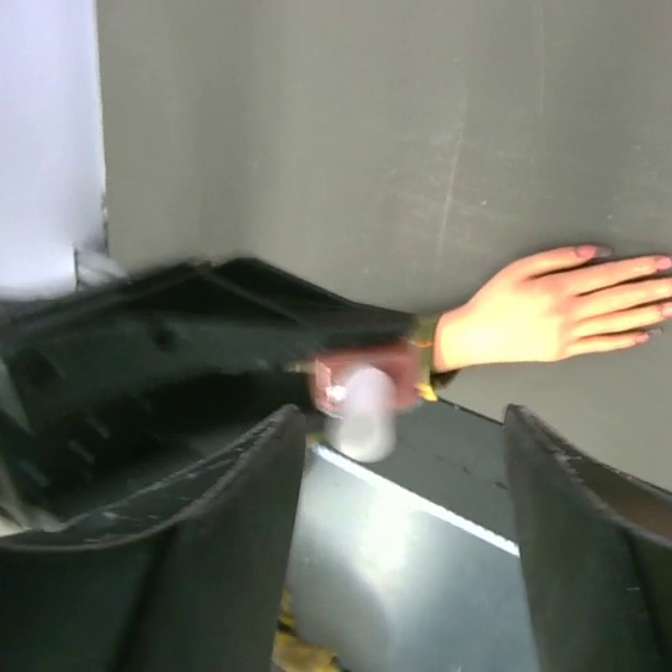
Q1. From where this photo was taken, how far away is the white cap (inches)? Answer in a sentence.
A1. The depth is 6.3 inches.

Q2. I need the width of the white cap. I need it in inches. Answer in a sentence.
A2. It's about 0.7 inches across.

